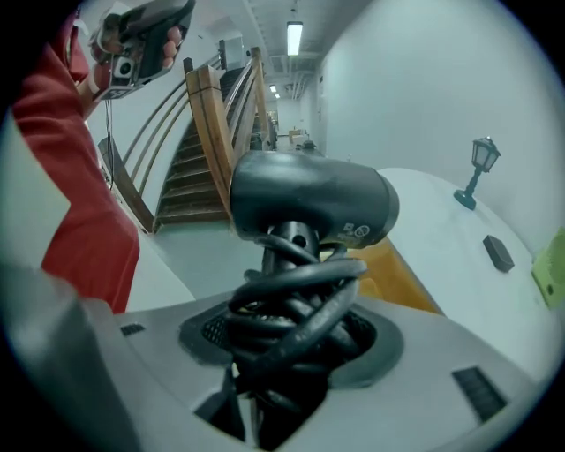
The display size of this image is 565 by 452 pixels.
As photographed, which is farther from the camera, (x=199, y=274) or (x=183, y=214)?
(x=183, y=214)

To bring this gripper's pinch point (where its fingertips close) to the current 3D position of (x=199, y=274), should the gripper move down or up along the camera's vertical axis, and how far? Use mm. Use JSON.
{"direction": "down", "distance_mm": 420}

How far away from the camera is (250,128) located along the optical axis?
1.631 m

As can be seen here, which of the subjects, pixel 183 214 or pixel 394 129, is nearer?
pixel 394 129

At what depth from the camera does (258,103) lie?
6.042 feet

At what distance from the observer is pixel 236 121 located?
997 millimetres

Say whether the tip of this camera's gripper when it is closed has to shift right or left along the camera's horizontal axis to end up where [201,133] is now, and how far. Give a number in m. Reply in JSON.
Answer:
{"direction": "left", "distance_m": 0.535}

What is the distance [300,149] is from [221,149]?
10.085 ft

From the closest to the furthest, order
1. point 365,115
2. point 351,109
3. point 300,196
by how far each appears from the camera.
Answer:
1. point 300,196
2. point 365,115
3. point 351,109

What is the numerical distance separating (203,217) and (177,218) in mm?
401

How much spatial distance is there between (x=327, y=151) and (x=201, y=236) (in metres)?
2.631

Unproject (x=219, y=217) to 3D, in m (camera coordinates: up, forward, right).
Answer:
(0.068, 1.348, -0.727)

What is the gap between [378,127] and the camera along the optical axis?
0.865 metres

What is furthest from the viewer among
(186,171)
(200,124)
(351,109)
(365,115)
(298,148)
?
(298,148)

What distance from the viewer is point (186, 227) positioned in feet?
4.803

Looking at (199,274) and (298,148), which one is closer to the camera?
(199,274)

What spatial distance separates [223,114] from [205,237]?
1.203 meters

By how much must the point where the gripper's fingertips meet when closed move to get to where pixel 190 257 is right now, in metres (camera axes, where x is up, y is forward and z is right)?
(-0.295, 1.079, -0.994)

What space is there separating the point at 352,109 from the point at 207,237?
88.18 inches

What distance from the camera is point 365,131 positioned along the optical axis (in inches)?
42.01

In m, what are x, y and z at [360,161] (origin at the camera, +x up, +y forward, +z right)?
(0.702, 1.296, 0.826)

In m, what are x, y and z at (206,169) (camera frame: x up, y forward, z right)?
(0.690, 1.458, -1.013)

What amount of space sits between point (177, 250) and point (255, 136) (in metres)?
1.832

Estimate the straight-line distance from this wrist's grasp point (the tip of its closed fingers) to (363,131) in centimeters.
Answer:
163.4

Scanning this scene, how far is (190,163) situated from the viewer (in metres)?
1.491

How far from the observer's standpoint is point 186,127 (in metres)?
1.620

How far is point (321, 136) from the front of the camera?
8.875ft
